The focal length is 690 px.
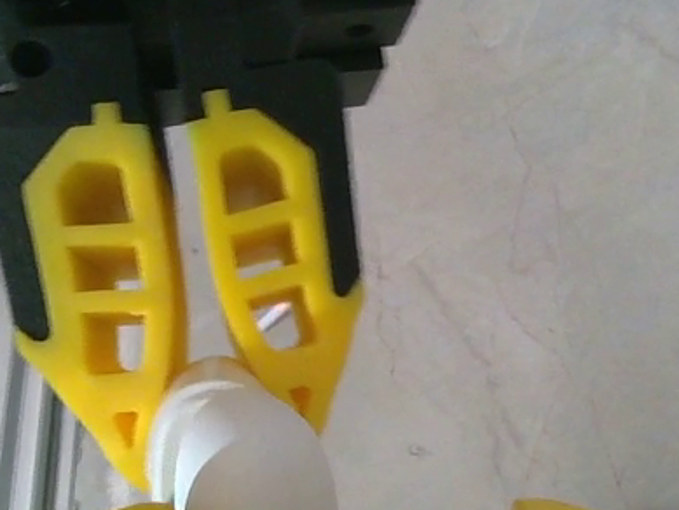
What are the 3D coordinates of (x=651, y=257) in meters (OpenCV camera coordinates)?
(0.161, 0.001, 0.353)

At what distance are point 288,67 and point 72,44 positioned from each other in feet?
0.109

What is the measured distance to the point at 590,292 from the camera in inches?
13.65

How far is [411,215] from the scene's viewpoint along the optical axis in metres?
0.368

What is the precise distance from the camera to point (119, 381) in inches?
4.40

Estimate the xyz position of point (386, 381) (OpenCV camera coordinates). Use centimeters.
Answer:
(2.3, 6.2, 33.3)

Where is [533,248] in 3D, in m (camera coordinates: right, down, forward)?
(0.101, -0.003, 0.357)

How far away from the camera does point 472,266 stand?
1.164ft

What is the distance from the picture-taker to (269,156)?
11.0 cm

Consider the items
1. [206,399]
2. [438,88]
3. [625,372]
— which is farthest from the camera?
[438,88]

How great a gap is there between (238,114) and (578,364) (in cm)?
27.2

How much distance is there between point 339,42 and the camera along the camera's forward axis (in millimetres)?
138

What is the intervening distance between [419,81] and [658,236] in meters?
0.156

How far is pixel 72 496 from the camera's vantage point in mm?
317

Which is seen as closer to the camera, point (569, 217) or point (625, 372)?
point (625, 372)

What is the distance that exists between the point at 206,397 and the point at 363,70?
79 mm

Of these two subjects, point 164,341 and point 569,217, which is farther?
point 569,217

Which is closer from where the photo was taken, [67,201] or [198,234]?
[67,201]

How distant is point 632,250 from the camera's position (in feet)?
1.164

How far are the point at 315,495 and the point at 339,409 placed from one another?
0.241 meters

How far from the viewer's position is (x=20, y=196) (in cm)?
10.5

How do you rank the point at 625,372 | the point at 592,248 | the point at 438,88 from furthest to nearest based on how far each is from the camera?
1. the point at 438,88
2. the point at 592,248
3. the point at 625,372

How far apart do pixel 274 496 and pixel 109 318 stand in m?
0.044
